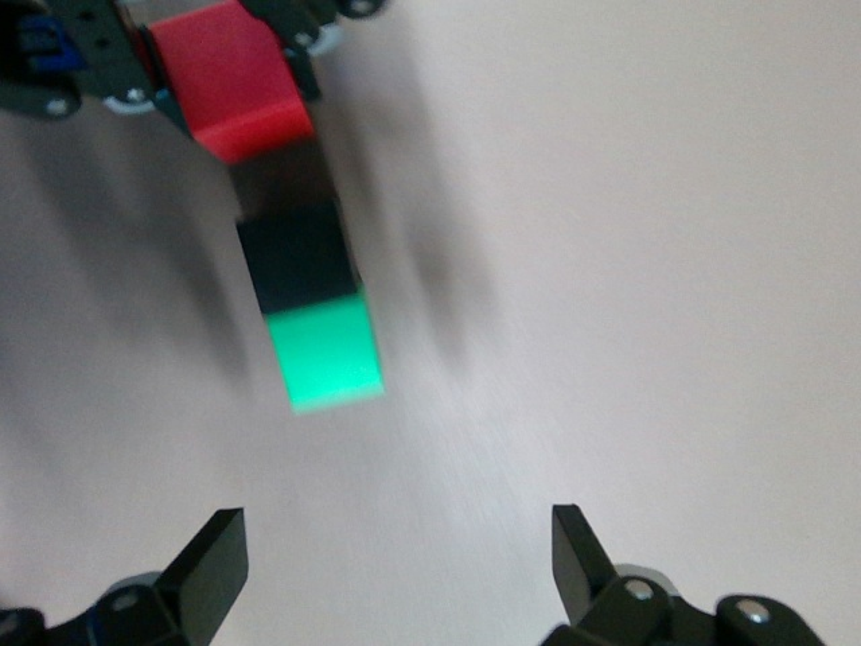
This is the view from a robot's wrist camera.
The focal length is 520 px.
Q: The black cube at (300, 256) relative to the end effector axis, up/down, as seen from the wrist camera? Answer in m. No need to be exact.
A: up by 0.08
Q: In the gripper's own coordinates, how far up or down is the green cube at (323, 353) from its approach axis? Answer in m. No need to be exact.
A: up by 0.05
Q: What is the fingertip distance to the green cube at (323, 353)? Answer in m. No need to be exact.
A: 0.06
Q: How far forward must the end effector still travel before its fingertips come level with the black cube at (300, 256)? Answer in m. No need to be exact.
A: 0.03
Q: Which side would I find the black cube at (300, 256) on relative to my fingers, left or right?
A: left
